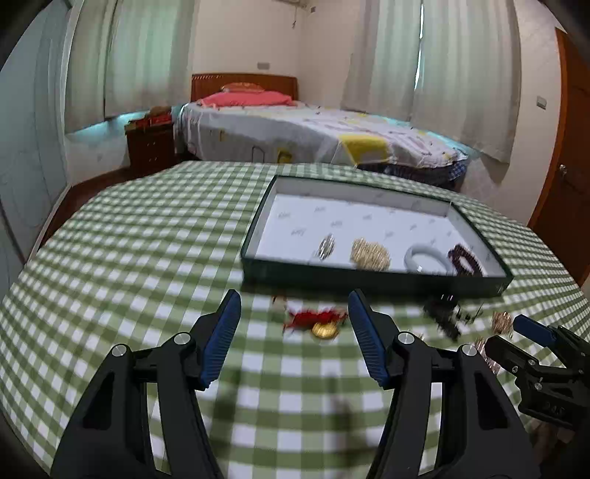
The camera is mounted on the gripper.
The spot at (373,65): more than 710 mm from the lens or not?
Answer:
yes
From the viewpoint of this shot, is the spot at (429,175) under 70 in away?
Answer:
yes
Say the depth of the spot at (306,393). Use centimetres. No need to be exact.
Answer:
Somewhere near 13 cm.
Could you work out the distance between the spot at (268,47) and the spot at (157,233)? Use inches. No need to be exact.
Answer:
About 115 in.
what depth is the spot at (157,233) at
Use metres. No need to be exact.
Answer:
Roughly 0.26 m from the viewpoint.
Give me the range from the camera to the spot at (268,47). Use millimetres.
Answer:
Looks like 2045 mm.
